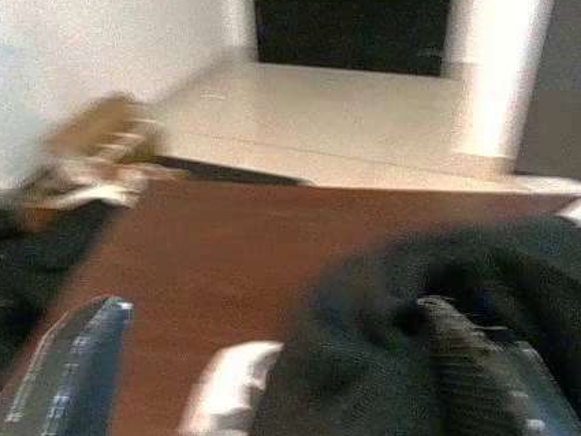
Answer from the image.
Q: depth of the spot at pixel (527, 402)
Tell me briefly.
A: Estimated at 3.1 inches.
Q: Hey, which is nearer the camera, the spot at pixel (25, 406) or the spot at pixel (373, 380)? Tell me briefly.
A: Going with the spot at pixel (25, 406).
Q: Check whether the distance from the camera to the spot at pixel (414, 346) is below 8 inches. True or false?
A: true
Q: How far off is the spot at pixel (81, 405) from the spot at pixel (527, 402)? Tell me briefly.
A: I get 2.4 inches.
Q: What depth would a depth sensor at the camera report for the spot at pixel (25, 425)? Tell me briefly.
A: Looks like 2.6 inches.
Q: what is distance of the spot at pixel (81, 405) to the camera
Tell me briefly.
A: I'd say 3.0 inches.
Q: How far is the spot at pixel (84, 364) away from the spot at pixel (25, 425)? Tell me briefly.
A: I'd say 0.5 inches.
